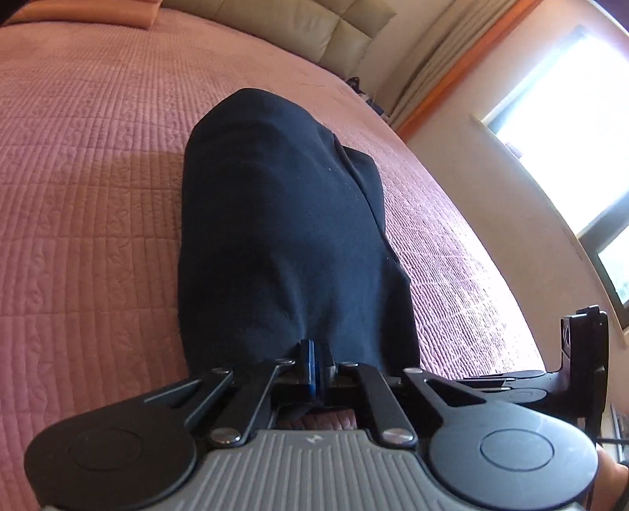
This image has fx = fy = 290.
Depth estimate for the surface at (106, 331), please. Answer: approximately 128 millimetres
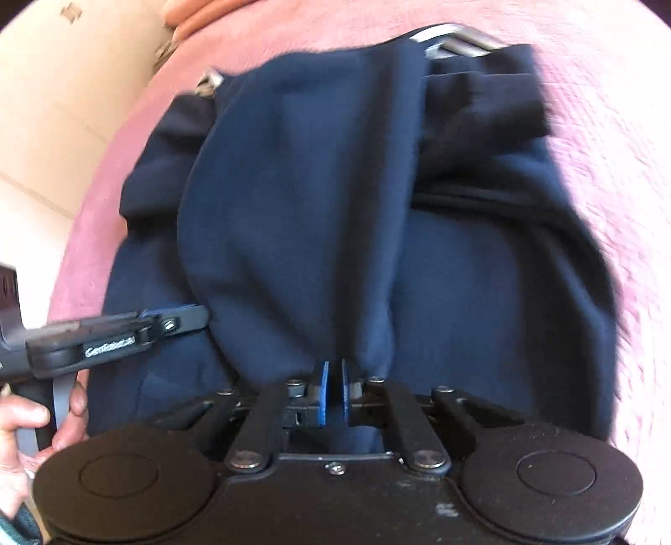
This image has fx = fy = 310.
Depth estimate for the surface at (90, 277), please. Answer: approximately 405 millimetres
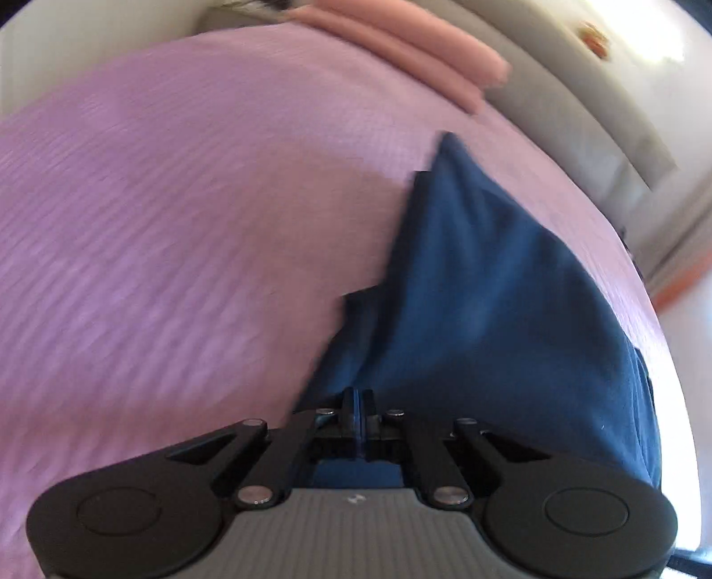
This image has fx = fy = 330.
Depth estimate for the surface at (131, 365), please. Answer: approximately 130 millimetres
